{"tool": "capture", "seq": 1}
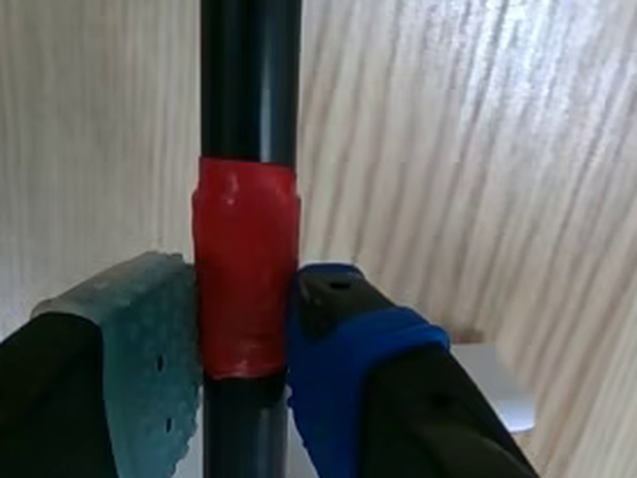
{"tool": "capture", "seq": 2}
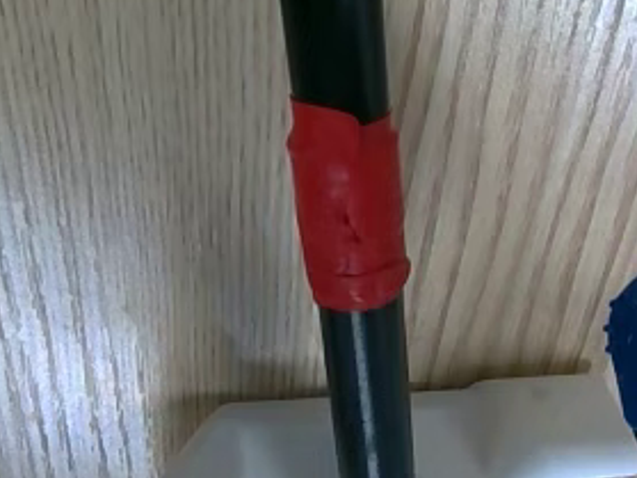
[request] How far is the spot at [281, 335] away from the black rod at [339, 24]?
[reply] Roughly 73 mm
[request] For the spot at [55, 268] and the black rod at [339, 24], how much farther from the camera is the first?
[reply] Roughly 46 mm
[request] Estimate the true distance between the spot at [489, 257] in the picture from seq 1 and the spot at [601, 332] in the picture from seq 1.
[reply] Roughly 39 mm
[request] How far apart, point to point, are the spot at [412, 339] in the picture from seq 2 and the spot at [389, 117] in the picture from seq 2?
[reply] Roughly 67 mm
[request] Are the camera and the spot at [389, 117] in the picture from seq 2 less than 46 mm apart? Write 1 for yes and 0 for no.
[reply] 0
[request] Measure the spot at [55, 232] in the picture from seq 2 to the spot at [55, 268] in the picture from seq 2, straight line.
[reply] Roughly 7 mm
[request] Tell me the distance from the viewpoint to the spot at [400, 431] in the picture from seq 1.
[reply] Roughly 80 mm
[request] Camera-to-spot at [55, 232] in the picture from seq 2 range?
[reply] Roughly 137 mm
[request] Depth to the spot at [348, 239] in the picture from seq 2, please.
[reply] Roughly 106 mm
